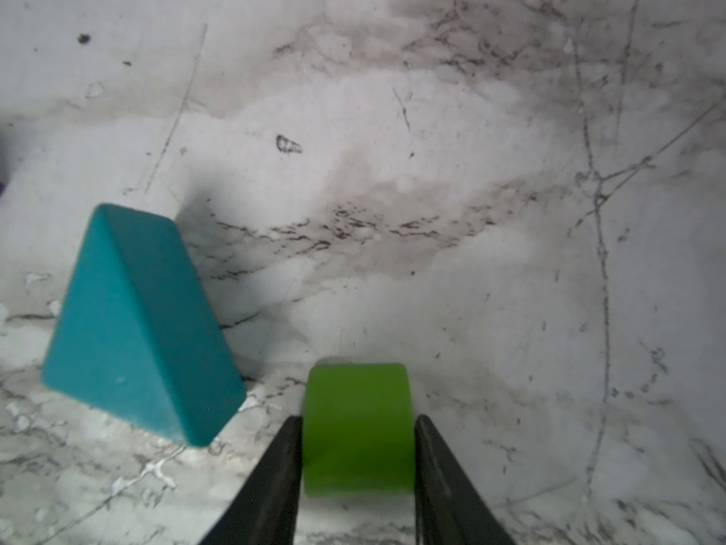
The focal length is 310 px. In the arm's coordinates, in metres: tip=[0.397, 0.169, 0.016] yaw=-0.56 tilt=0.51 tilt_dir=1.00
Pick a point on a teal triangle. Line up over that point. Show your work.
Teal triangle: pixel (135, 325)
Going straight down, the gripper lands at: (361, 439)
Offset right in the image ≈ -0.052 m
Offset up in the image ≈ 0.036 m
Image right, in the arm's axes = (cos(yaw), sin(yaw)) = (cos(-0.56), sin(-0.56)) = (0.847, -0.531)
Image up, in the arm's axes = (-sin(yaw), cos(yaw)) = (0.531, 0.847)
Move = offset right × image right + offset up × image up = -0.052 × (0.847, -0.531) + 0.036 × (0.531, 0.847) = (-0.025, 0.058) m
New position = tip + move = (0.397, 0.169) + (-0.025, 0.058) = (0.372, 0.227) m
Length of the move = √((-0.025)² + 0.058²) = 0.063 m
Already lined up (within 0.02 m)? 0.063 ≥ 0.02, so no
